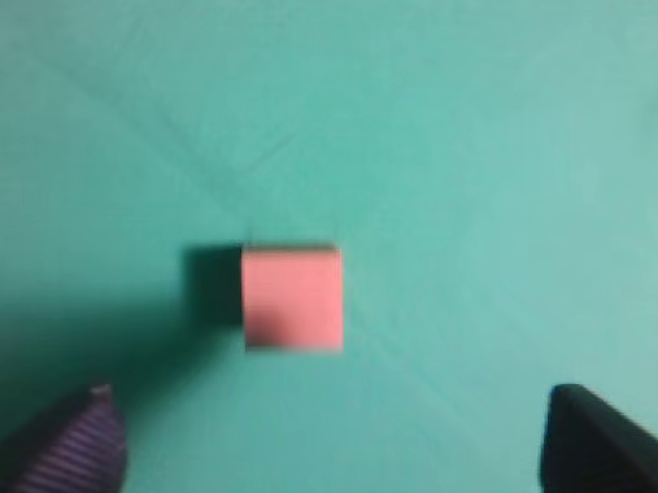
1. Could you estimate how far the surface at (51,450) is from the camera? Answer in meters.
0.091 meters.
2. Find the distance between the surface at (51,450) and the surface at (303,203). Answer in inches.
5.7 inches.
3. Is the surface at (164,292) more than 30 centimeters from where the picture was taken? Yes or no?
No.
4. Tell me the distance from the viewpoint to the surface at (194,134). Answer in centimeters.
21.8 centimeters.
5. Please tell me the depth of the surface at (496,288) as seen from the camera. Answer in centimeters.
23.8 centimeters.
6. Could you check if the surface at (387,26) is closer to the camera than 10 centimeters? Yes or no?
No.
